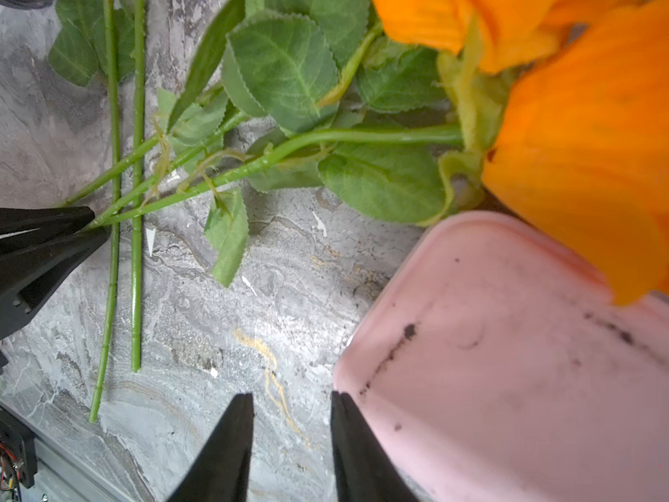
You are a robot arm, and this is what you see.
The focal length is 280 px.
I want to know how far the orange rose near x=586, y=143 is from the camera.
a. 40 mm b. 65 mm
b.

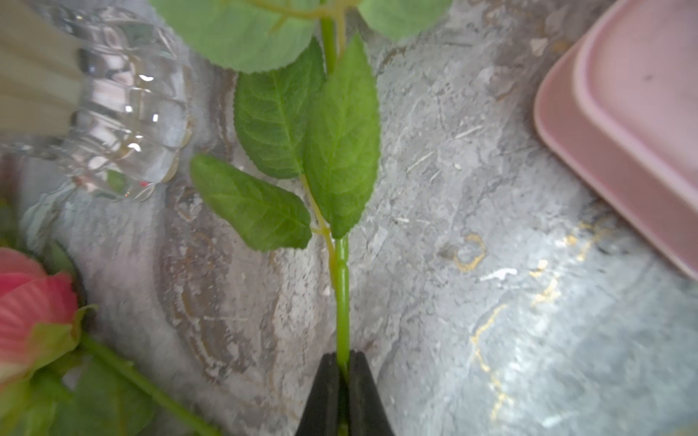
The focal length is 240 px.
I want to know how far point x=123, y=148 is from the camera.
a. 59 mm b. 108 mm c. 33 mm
b.

